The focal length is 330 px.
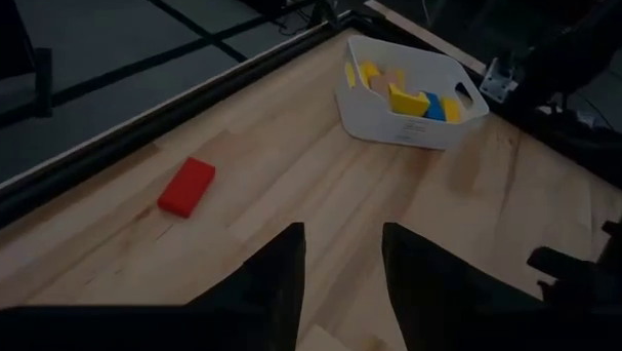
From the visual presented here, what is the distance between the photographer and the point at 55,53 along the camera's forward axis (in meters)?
1.607

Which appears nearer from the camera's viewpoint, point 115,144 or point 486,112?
point 115,144

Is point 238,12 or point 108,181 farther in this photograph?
point 238,12

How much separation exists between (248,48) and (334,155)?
1880mm

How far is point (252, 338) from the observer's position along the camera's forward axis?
0.049 m

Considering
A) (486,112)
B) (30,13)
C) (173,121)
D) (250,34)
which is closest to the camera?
(173,121)

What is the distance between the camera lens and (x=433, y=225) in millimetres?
407

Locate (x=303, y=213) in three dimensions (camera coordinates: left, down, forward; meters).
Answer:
(0.008, 0.042, 0.365)

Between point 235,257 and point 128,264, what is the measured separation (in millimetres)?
90

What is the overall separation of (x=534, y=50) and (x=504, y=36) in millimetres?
2767

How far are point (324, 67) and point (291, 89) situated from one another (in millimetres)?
99

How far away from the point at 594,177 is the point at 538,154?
0.383ft

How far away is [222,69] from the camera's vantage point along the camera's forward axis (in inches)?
74.32

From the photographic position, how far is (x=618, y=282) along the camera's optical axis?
0.807 ft

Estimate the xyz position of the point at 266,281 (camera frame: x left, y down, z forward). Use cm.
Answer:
(0.9, 2.1, 6.6)

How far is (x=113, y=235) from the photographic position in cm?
29.4

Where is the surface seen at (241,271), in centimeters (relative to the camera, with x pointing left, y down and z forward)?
(1.5, 2.1, 7.1)

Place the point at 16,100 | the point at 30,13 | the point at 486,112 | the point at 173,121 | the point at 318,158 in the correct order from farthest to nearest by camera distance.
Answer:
1. the point at 30,13
2. the point at 16,100
3. the point at 486,112
4. the point at 318,158
5. the point at 173,121

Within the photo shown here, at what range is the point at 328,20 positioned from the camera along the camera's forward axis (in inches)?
24.78

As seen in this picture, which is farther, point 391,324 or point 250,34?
point 250,34

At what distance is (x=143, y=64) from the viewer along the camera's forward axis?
1.741 meters

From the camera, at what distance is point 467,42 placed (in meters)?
2.798

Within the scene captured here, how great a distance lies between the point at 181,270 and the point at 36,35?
78.70 inches
